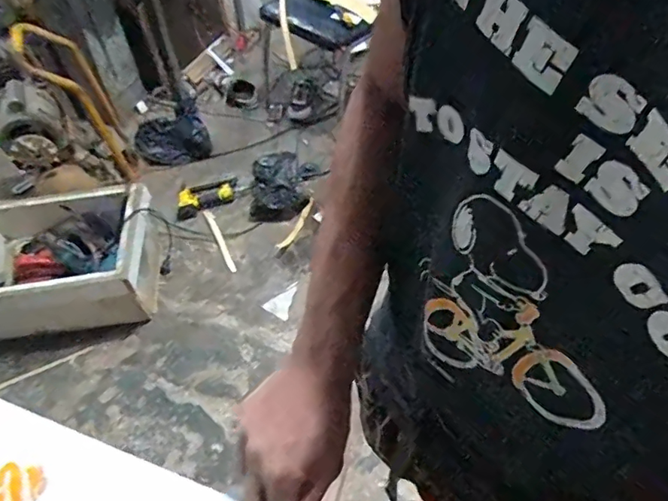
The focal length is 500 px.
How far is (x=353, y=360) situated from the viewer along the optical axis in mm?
409

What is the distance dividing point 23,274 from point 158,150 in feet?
2.564

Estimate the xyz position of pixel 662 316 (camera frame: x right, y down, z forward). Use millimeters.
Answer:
(136, 27, 208)

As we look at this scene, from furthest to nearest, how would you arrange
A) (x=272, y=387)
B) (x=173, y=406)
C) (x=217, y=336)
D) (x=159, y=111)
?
(x=159, y=111) > (x=217, y=336) > (x=173, y=406) > (x=272, y=387)

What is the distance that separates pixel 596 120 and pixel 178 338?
4.845ft

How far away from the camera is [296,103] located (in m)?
2.149

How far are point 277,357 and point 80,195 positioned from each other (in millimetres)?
854

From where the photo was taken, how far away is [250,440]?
38.2 cm

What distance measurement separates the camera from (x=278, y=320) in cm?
154.3

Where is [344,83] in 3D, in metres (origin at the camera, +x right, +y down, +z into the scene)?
(0.043, -0.663, 2.003)

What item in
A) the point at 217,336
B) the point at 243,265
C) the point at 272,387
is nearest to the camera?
the point at 272,387

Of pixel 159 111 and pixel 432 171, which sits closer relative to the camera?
pixel 432 171

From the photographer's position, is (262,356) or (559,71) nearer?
(559,71)

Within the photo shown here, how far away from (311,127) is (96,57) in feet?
2.722

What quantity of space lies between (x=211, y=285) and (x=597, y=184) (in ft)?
5.035

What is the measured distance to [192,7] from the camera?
7.226 ft

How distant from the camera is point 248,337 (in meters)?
1.516

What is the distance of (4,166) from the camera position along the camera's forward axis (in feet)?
6.616

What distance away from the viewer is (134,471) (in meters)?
0.444

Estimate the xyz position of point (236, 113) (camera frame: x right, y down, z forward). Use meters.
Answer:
(-0.419, -0.589, 2.155)

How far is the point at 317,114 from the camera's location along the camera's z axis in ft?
6.921

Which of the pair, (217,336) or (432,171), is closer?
(432,171)

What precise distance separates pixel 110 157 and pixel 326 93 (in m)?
0.913
